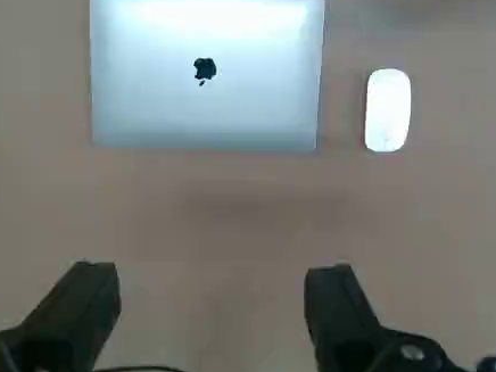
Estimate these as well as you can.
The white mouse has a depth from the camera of 585 mm.
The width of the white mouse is 59 mm.
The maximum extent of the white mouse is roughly 113 mm.
